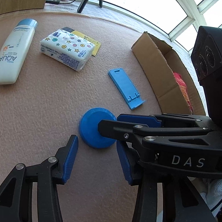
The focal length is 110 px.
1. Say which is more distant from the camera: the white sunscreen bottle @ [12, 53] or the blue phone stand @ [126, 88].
The blue phone stand, I'd say.
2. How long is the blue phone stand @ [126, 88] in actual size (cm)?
It's 7.7 cm long.
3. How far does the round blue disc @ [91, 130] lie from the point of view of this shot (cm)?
12.4 cm from the camera.
